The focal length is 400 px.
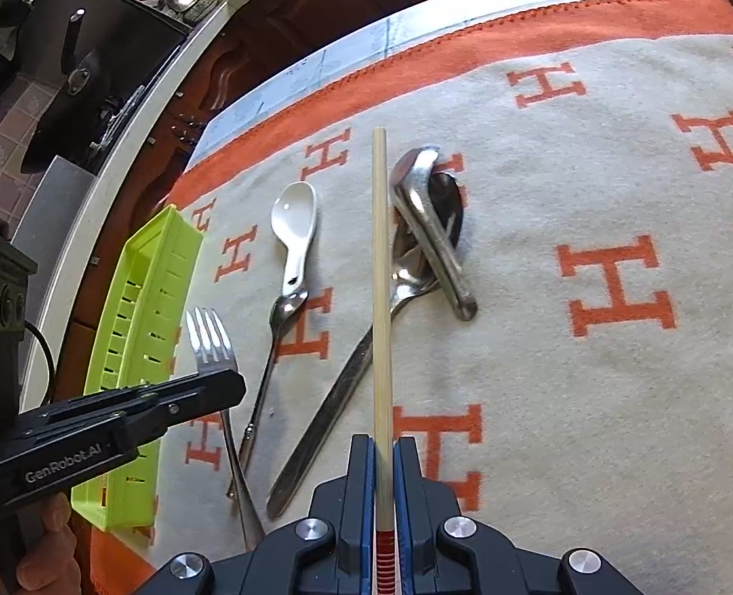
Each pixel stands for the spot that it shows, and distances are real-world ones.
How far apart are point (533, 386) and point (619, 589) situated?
110 millimetres

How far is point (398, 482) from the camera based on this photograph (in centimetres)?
9.3

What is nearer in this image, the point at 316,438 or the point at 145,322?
the point at 316,438

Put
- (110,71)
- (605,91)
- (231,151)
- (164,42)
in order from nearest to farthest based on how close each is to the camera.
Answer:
(605,91), (231,151), (110,71), (164,42)

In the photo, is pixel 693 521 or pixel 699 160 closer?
pixel 693 521

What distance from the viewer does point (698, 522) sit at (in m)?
0.09

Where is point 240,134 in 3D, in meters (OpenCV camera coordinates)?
(-0.155, -0.207, 0.456)

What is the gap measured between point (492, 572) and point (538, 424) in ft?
0.33

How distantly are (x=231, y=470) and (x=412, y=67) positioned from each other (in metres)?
0.34

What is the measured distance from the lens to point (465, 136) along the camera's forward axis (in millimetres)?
233

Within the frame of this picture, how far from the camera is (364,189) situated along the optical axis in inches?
10.37

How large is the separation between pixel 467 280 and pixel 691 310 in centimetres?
10.5

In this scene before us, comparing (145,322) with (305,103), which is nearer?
(145,322)

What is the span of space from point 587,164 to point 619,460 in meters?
0.14

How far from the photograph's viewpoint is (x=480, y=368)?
0.555ft

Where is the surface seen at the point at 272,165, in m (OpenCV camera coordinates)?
(-0.087, -0.125, 0.356)

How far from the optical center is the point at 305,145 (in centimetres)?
33.6

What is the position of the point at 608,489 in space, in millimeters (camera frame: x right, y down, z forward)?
(90, 68, 117)

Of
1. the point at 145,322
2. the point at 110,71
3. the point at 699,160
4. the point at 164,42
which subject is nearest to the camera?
the point at 699,160

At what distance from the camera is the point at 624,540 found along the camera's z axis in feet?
0.34

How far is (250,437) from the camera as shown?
229 mm

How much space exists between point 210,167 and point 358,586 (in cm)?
48.5

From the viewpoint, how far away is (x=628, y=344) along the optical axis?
0.14 meters
